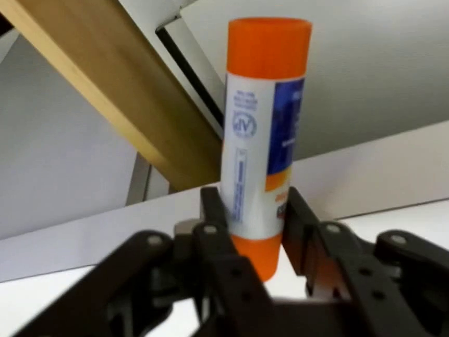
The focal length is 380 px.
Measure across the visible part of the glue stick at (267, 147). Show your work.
Actual span: about 2.4 cm
Endpoints: (224, 141), (292, 151)
Span in the image = sqrt((292 - 224)^2 + (151 - 141)^2) = 69 px
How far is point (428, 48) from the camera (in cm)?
23.4
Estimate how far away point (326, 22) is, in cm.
22.6
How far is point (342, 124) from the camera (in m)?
0.29
